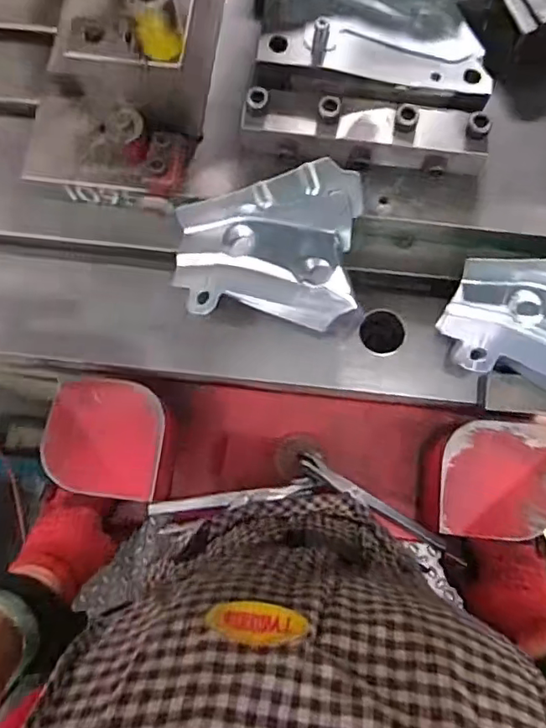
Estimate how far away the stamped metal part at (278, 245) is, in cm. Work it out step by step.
Edge pixels: (174, 211), (362, 211)
Real size ~ 19.7 cm
Size in the image = 362 - 174 = 188 px
Focal length ~ 540 px
Depth = focal length * real size / size in the image = 540 * 19.7 / 188 = 56.6 cm
